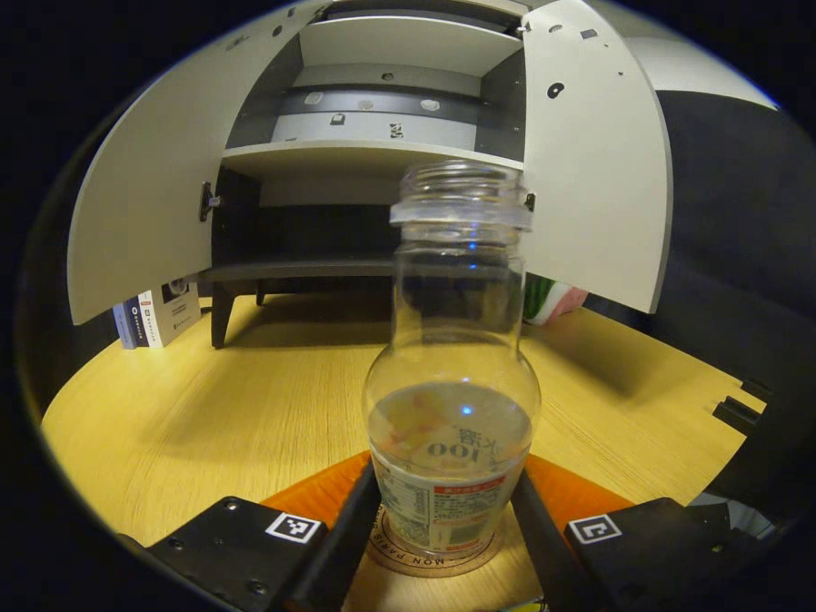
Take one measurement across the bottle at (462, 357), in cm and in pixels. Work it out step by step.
Physical size: about 4.7 cm
Edge pixels: (378, 357), (523, 357)
Size in the image = 523 - 378 = 145 px
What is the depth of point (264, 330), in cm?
42.3
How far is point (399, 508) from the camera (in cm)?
9.5
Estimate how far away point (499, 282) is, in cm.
7.8
